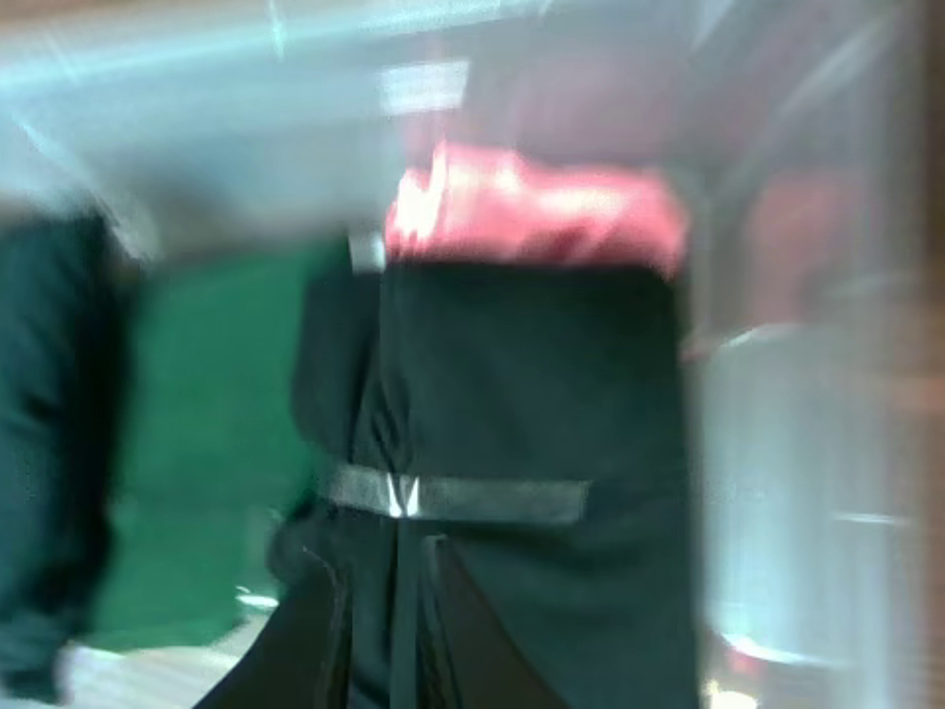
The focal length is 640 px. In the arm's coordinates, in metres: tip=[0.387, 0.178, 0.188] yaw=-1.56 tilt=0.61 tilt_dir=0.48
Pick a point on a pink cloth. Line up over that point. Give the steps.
Pink cloth: at (497, 209)
Spot straight below the gripper: (491, 499)
Offset right in the picture ≈ -0.001 m
Offset up in the picture ≈ 0.102 m
Picture right, in the arm's axes = (cos(yaw), sin(yaw)) = (cos(-1.56), sin(-1.56)) = (0.011, -1.000)
Picture up, in the arm's axes = (-sin(yaw), cos(yaw)) = (1.000, 0.011)
Move = offset right * picture right + offset up * picture up = -0.001 * (0.011, -1.000) + 0.102 * (1.000, 0.011) = (0.102, 0.002) m
Goal = tip + move = (0.387, 0.178) + (0.102, 0.002) = (0.489, 0.180) m
Distance to move = sqrt(0.102^2 + 0.002^2) = 0.102 m
Lined up already (within 0.02 m)? 0.102 >= 0.02, so no
